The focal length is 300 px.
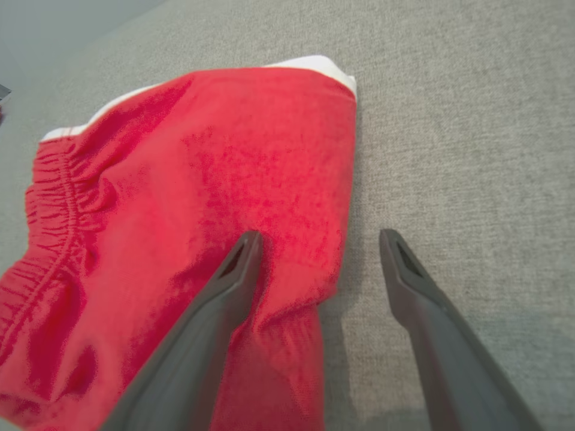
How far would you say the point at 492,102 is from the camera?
0.114m

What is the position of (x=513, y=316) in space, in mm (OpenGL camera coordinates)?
(74, -33, -91)

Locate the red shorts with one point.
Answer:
(182, 210)

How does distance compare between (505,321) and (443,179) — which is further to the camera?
(443,179)

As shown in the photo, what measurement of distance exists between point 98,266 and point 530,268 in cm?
16.8

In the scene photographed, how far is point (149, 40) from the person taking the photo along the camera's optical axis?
0.866ft

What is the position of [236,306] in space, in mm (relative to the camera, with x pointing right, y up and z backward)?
(-14, -25, -83)

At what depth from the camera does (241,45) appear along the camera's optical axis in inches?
7.78

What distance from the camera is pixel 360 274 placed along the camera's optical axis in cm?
11.6

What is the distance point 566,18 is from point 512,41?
0.024 meters

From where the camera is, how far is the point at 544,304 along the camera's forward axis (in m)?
0.088

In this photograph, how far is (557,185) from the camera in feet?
0.313

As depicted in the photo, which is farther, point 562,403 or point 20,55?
point 20,55

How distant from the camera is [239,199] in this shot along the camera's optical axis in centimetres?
11.2

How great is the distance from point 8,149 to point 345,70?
0.364 meters

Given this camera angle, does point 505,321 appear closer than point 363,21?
Yes

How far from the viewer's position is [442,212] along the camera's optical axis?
10.9 centimetres

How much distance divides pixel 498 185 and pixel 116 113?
15.7cm
